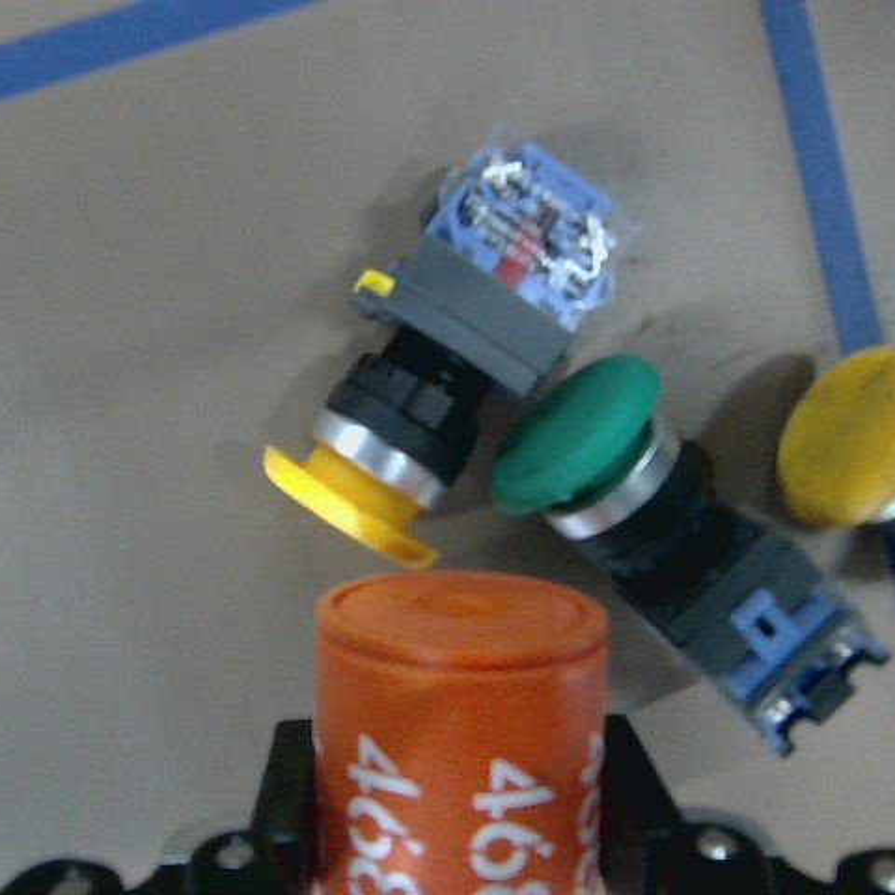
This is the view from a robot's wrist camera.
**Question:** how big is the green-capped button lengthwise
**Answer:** approximately 3.7 cm

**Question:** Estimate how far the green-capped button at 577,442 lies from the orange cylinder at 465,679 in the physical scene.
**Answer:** approximately 4.9 cm

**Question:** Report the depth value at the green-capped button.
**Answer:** approximately 15.0 cm

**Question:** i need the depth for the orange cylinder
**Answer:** approximately 12.1 cm

